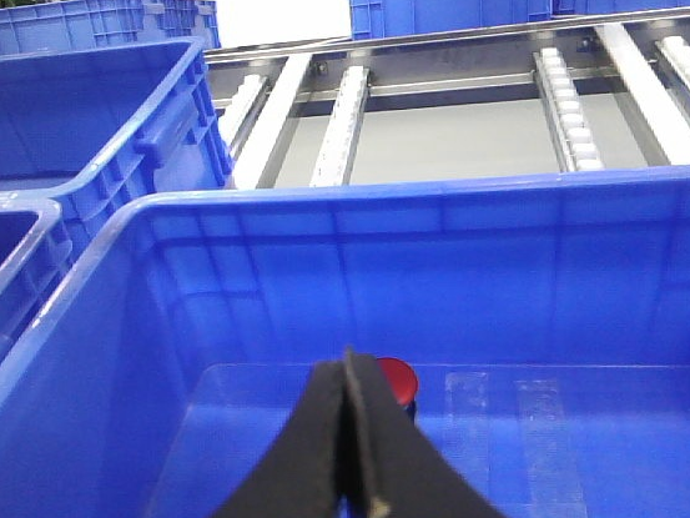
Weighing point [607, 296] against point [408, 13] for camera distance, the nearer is point [607, 296].
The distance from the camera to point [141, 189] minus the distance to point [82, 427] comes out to 0.182 meters.
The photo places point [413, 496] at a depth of 0.072 meters.
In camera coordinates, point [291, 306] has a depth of 0.441 meters.
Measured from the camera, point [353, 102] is 0.875 meters away.
